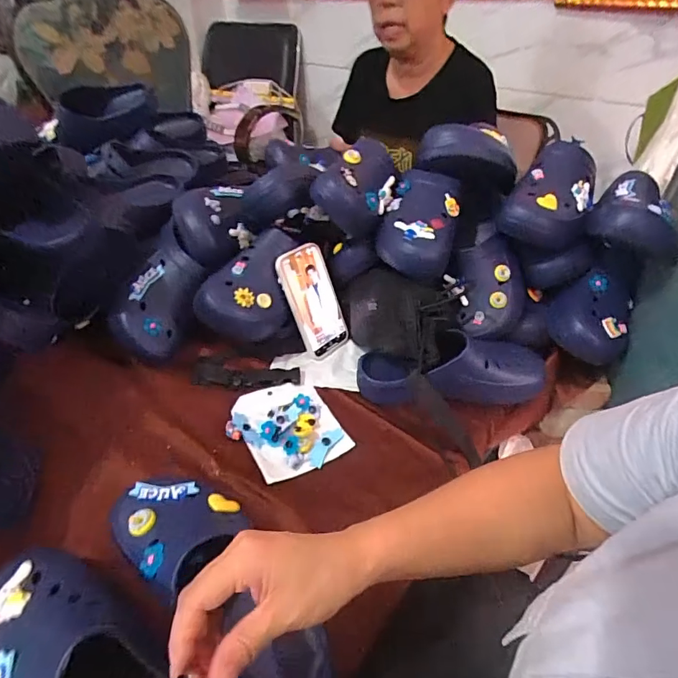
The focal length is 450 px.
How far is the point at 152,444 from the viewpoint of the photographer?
55.9cm

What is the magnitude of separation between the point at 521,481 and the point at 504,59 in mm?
1599

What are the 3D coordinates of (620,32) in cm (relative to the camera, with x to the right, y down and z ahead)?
(85.4, -93.0, 135.3)

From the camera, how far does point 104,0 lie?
3.503 feet

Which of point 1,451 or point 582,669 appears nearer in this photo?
point 582,669

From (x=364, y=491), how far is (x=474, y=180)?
1.593 ft

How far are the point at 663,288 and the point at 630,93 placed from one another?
4.044ft

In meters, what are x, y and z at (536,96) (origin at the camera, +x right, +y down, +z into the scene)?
(0.671, -0.824, 1.516)

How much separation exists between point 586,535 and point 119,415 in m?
0.537

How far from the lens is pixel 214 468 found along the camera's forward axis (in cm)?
53.3

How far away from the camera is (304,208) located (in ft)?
2.177

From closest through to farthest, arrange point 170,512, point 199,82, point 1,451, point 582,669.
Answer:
point 582,669
point 170,512
point 1,451
point 199,82

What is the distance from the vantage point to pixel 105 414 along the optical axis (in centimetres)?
57.3

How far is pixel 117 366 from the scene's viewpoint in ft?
2.078

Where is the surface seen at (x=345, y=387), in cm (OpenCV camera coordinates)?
(1.0, 7.0, 65.1)

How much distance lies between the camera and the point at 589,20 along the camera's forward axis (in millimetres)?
1364

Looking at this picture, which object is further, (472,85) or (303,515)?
(472,85)

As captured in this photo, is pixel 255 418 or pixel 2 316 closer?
pixel 2 316

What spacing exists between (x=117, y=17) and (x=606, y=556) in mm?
1423

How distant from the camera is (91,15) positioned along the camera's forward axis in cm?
106.4

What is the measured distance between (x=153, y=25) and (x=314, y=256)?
0.984 meters

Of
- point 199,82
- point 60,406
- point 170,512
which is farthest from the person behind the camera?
point 199,82

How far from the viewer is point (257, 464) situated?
0.538m
